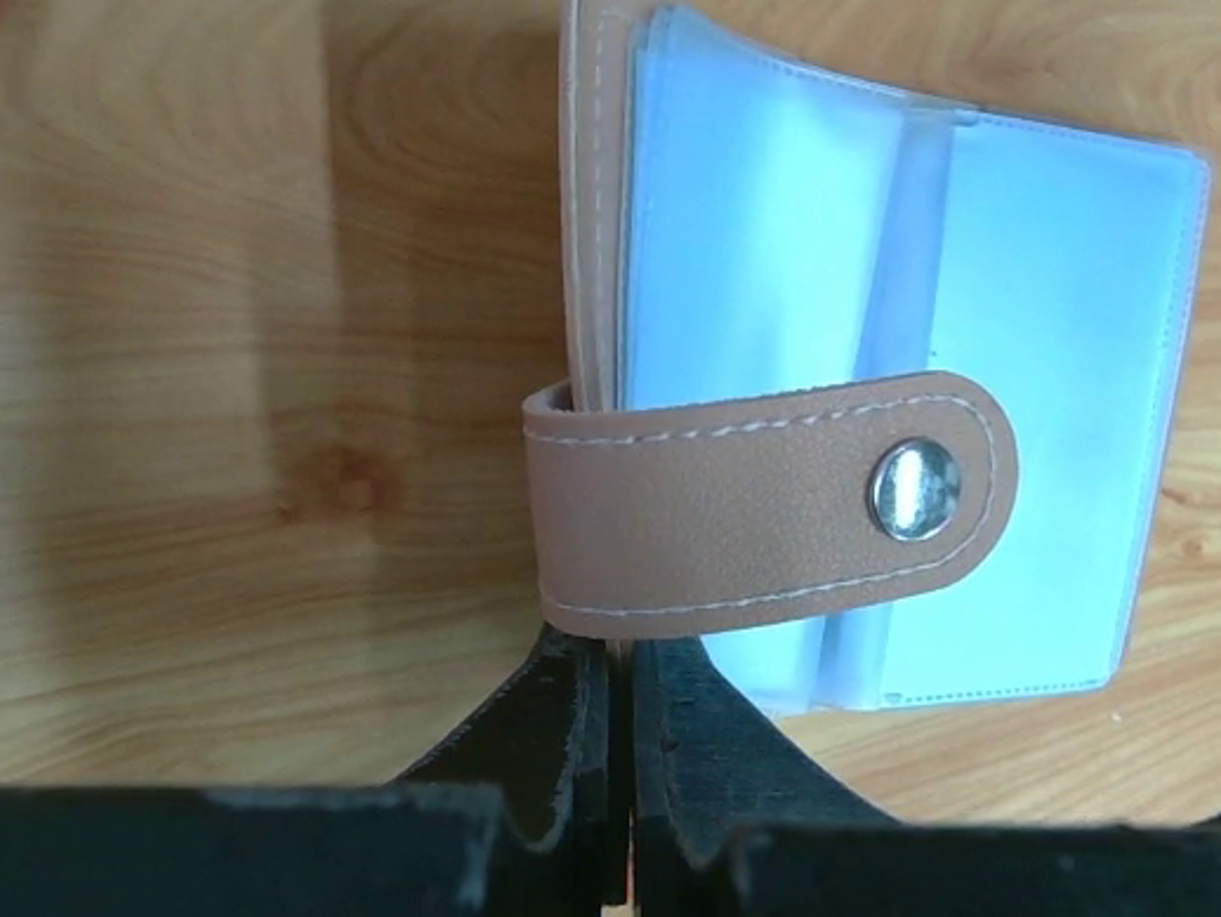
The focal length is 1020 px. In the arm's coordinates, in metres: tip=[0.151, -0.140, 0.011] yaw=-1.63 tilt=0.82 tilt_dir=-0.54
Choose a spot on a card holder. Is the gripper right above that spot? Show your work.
Card holder: at (861, 246)
Spot straight below the gripper: (602, 586)
Gap right in the image ~ 0.030 m
Gap up in the image ~ 0.051 m
Image right, in the arm's axes = (cos(yaw), sin(yaw)) = (cos(-1.63), sin(-1.63)) = (-0.059, -0.998)
Image up, in the arm's axes = (-sin(yaw), cos(yaw)) = (0.998, -0.059)
Move = gap right * image right + gap up * image up = 0.030 * (-0.059, -0.998) + 0.051 * (0.998, -0.059) = (0.049, -0.033) m
Target = tip + move = (0.151, -0.140) + (0.049, -0.033) = (0.200, -0.173) m
Length of the move = sqrt(0.049**2 + (-0.033)**2) = 0.059 m
Lined up (within 0.02 m)? 0.059 >= 0.02, so no
